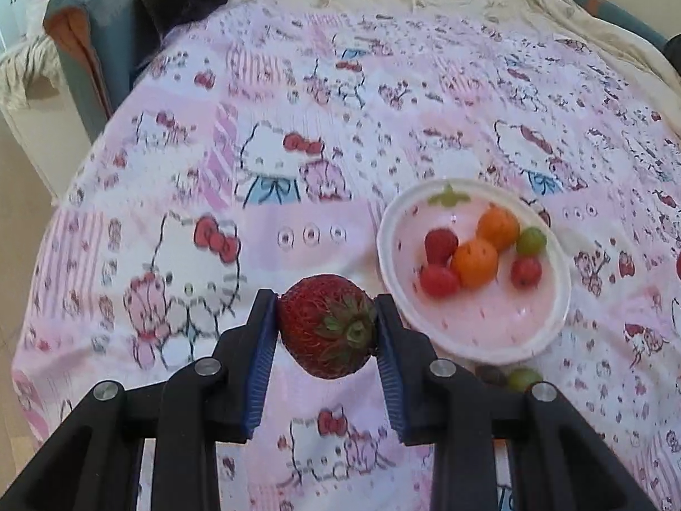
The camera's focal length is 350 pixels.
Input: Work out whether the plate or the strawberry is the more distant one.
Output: The plate.
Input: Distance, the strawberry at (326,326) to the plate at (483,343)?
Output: 213 mm.
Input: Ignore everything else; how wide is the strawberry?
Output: 30 mm.
